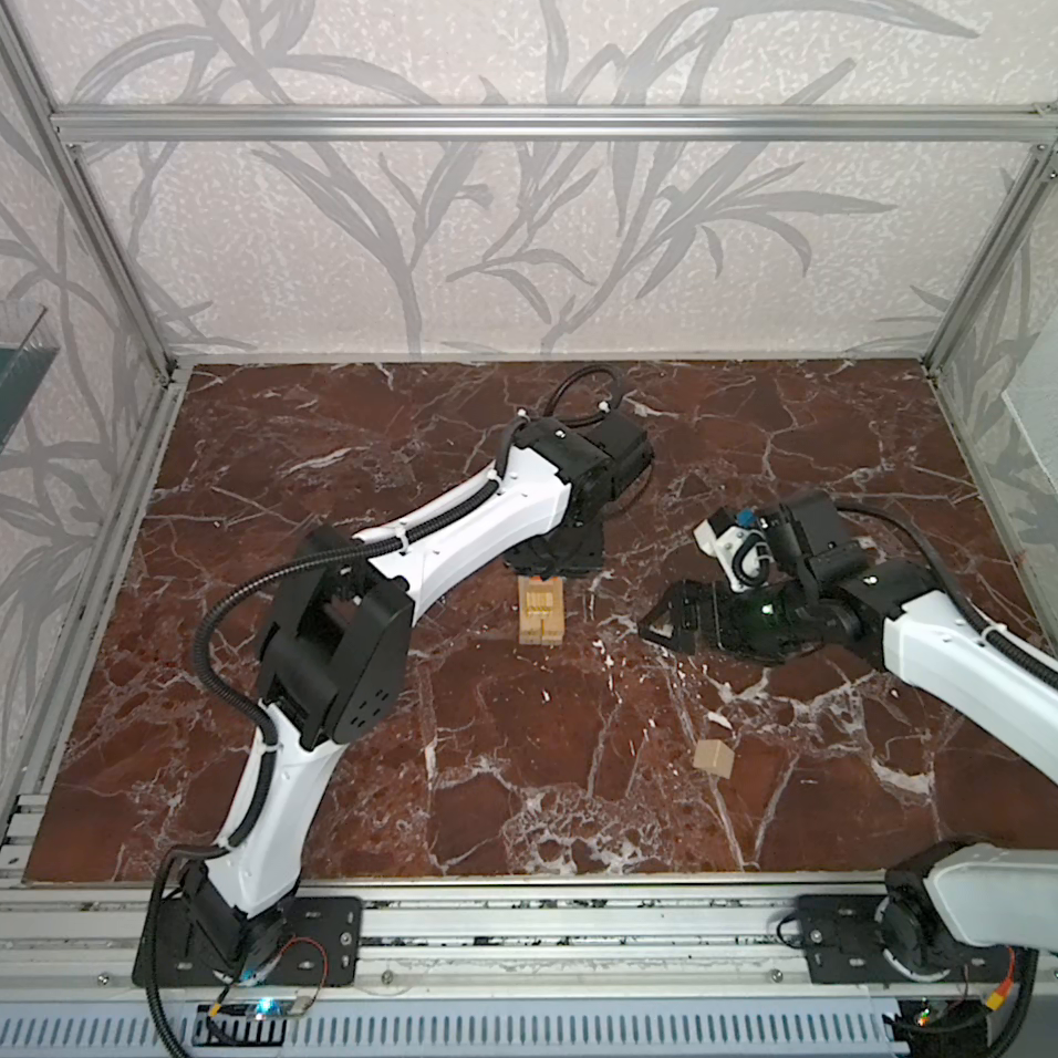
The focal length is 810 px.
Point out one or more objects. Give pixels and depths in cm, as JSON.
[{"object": "small wood cube", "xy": [714, 755], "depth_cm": 85.0}]
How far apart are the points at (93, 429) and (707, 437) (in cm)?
84.9
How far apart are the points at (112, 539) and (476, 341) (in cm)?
58.4
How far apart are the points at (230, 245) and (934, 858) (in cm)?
105.7
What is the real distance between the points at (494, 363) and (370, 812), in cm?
65.1
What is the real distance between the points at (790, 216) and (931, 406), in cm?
35.7
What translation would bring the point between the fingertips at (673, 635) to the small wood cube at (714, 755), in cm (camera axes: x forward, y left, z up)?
0.7, -4.4, -12.7
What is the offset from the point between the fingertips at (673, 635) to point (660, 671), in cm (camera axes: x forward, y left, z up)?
8.4, -0.1, -6.1
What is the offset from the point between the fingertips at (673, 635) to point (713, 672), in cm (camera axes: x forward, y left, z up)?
8.4, -6.2, -6.3
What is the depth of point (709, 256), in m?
1.15
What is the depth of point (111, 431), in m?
1.15
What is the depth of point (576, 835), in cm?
81.7
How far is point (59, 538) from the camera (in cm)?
102.1
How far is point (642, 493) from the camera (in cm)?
79.5
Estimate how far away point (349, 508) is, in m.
1.07
